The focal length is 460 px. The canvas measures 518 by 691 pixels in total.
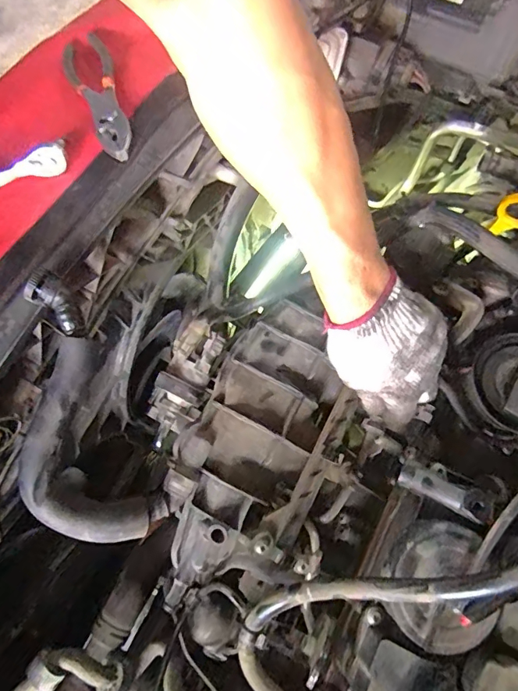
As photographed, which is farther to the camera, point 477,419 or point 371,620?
point 477,419

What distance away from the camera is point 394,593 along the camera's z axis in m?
0.308

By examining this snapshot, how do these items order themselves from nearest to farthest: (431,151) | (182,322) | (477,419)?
1. (477,419)
2. (182,322)
3. (431,151)

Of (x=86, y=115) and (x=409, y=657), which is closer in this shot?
(x=409, y=657)

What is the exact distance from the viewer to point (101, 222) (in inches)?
15.52

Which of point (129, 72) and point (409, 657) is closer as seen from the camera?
point (409, 657)

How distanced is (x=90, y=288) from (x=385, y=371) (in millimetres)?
278

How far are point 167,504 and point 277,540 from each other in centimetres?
10.0

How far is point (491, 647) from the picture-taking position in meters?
0.345

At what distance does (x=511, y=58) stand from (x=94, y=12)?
19.44 inches

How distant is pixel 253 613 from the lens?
0.364 metres

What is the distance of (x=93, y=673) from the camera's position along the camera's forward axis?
38.8 cm

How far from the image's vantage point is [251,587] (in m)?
0.433

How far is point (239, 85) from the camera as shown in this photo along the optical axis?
0.936 ft

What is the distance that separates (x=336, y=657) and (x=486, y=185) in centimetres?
52.7

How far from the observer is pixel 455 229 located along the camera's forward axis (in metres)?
0.399

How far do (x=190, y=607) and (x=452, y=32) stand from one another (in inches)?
27.66

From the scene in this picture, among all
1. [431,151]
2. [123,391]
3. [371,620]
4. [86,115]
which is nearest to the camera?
[371,620]

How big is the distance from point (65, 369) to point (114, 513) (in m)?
0.121

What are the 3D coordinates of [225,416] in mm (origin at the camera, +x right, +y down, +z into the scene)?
(-31, 64, 420)

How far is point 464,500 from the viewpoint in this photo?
357mm

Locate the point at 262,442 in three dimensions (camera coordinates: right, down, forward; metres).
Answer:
(0.003, 0.089, 0.419)

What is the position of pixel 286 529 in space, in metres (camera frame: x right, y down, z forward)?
(0.024, 0.162, 0.404)
